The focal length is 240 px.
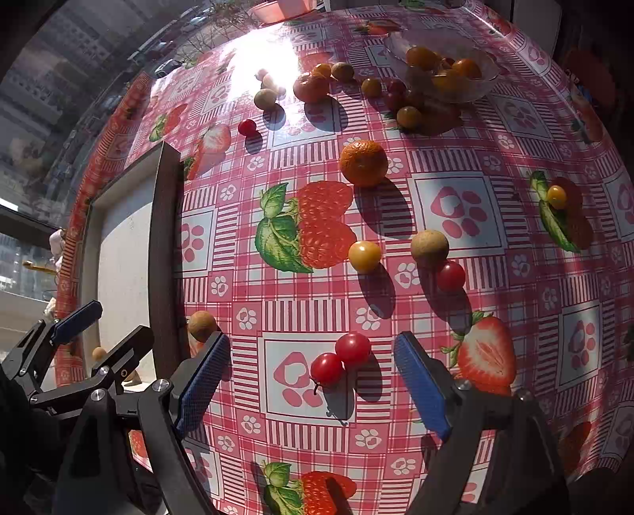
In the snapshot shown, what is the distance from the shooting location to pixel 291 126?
0.22 meters

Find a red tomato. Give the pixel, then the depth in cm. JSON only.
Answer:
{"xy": [451, 275], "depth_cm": 14.0}

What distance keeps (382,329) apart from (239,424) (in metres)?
0.15

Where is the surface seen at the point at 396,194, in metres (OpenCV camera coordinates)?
(0.068, -0.061, 0.179)

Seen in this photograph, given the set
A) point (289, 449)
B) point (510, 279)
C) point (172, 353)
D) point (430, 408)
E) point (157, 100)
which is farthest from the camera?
point (157, 100)

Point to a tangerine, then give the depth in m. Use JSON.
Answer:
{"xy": [363, 163], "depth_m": 0.161}

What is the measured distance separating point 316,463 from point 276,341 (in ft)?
0.36

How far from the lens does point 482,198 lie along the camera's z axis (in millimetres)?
157

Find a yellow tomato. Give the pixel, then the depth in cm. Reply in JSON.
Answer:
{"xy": [365, 256], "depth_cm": 15.8}

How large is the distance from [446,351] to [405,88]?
24.3cm

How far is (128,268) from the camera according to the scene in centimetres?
25.1

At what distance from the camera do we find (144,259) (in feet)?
0.80

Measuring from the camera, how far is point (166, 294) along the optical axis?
210 mm

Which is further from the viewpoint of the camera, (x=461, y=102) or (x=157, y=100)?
(x=157, y=100)

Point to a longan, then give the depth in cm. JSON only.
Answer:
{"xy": [429, 246], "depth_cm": 14.4}

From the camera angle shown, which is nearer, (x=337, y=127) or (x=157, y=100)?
(x=337, y=127)

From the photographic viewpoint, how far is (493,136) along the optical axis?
161 mm

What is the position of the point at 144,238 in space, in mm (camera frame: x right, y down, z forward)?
(-206, -39, 250)

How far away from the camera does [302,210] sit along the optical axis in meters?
0.20

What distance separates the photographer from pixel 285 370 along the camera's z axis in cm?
17.6

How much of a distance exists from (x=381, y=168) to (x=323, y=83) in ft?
0.43
